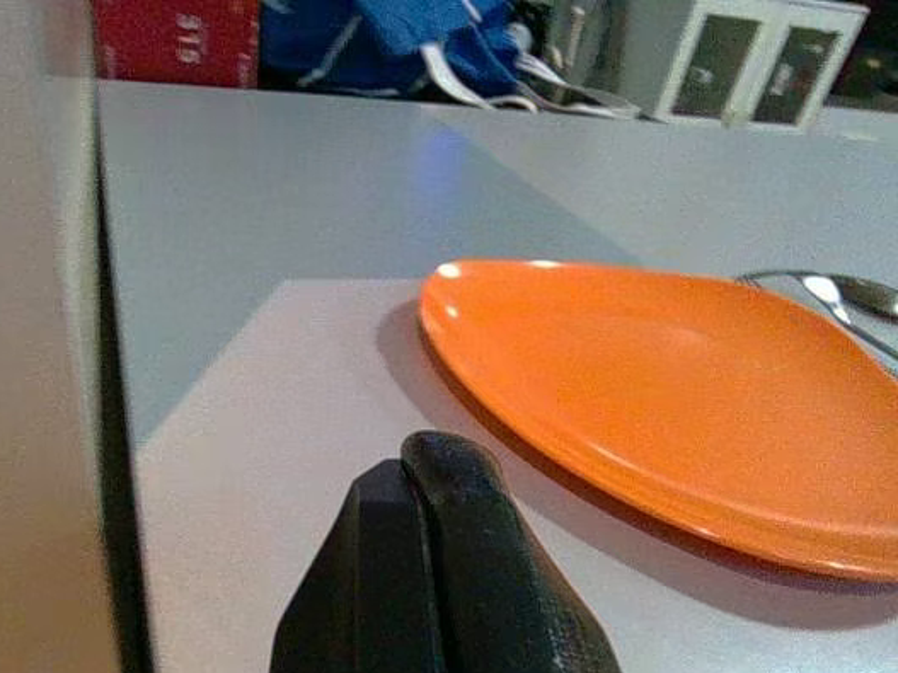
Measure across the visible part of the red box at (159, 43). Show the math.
True span ≈ 14.9 cm
Opposite edges: (99, 43), (256, 43)
Span in pixels = 256 - 99 = 157 px
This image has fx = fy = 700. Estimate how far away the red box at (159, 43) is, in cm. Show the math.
Depth = focal length · true span / span in pixels = 700 · 14.9 / 157 = 66.4 cm
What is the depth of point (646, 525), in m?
0.238
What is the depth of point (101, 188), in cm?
43.6
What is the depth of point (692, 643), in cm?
19.9
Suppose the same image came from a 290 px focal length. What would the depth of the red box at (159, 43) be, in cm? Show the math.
Depth = focal length · true span / span in pixels = 290 · 14.9 / 157 = 27.5 cm
